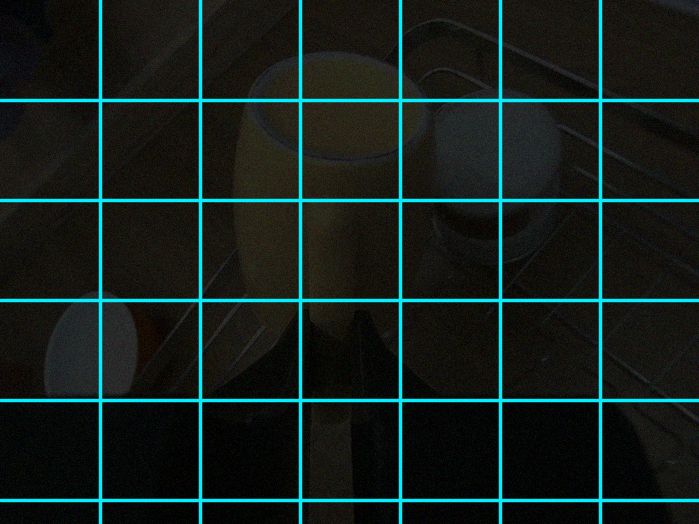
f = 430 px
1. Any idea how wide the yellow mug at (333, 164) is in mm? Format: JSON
{"estimate_mm": 68}
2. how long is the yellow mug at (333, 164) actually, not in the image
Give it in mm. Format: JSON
{"estimate_mm": 120}
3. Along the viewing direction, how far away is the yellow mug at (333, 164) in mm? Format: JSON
{"estimate_mm": 116}
